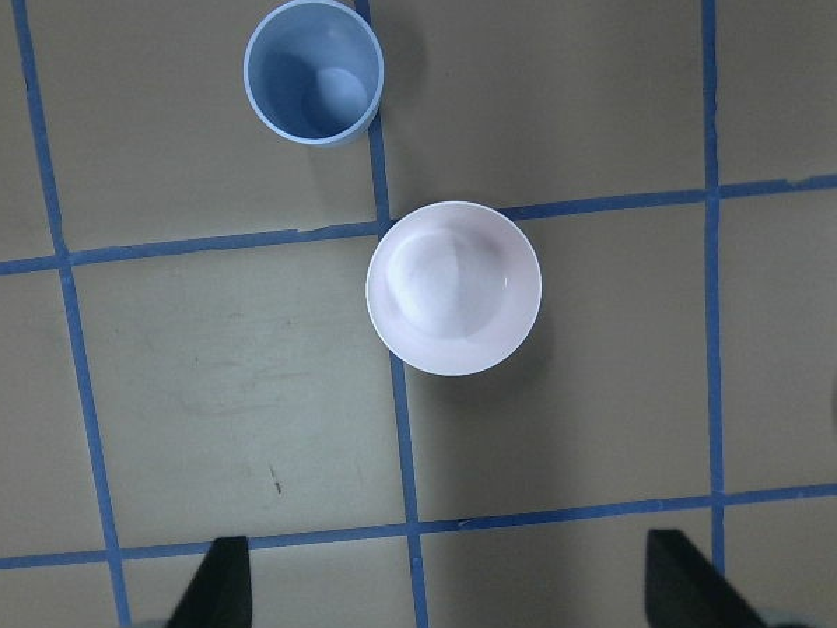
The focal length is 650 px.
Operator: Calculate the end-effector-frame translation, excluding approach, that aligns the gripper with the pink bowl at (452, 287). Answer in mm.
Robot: right by 32 mm, up by 43 mm
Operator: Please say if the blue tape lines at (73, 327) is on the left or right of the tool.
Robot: left
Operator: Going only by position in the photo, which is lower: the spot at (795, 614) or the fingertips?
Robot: the spot at (795, 614)
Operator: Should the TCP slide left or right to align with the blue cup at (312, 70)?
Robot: left
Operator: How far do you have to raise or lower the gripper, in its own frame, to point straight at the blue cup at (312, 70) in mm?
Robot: up by 198 mm
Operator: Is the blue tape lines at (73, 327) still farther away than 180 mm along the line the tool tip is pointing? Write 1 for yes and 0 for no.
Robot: 1
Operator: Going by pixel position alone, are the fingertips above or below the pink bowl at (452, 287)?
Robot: below
